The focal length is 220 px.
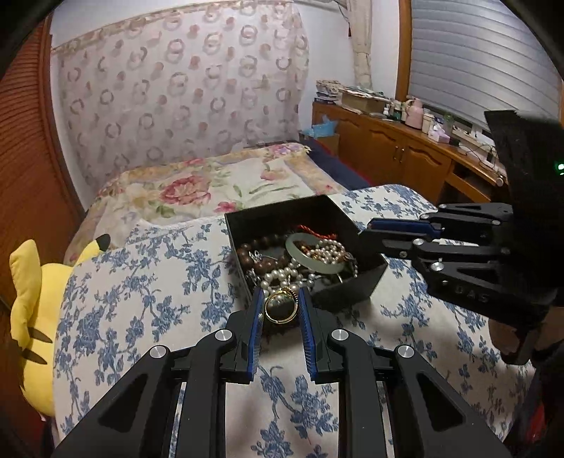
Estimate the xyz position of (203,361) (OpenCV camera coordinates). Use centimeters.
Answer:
(-2.7, 4.2, 6.3)

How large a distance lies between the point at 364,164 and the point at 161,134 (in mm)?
1746

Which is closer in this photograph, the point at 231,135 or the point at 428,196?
the point at 428,196

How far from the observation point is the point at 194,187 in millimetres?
969

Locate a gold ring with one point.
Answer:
(280, 309)

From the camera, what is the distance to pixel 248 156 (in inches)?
48.66

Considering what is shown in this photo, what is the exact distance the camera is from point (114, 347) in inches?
6.28

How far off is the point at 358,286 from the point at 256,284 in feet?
0.314

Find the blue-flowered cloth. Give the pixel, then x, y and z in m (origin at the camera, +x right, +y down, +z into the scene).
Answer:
(147, 281), at (-0.168, 0.052, 0.230)

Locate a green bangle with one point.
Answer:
(310, 253)

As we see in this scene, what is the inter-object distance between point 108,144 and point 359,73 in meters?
2.378

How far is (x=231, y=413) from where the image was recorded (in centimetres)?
13.3

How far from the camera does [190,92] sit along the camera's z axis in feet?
4.615

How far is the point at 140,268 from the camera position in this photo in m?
0.243

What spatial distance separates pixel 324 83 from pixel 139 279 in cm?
229.3

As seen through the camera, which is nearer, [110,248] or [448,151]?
[110,248]

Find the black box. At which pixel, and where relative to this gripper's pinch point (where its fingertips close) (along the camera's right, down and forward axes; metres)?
[347,294], offset (0.060, 0.015, 0.057)

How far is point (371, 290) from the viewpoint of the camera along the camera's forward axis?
20.6cm

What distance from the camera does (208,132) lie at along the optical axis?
1.714 metres

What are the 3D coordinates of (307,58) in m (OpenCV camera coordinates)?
(0.252, -1.758, 1.540)

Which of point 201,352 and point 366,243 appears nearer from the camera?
point 201,352
